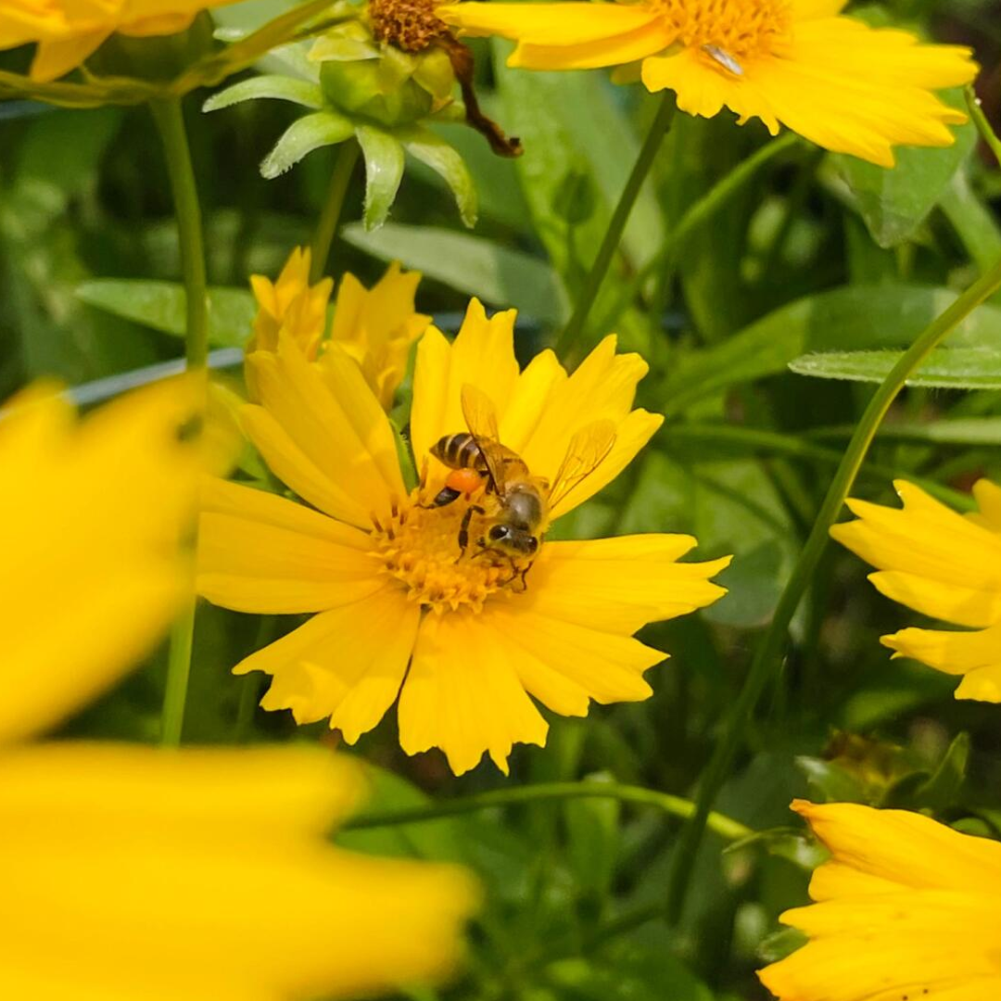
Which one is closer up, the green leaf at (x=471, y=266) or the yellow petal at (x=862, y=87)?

The yellow petal

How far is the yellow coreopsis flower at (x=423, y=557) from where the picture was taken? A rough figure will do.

18 cm

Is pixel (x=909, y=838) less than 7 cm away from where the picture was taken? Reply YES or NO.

NO

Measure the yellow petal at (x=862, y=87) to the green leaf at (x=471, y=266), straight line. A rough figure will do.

8 cm

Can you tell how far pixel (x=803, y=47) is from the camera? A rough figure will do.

19 cm

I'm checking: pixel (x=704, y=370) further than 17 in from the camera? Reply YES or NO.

NO

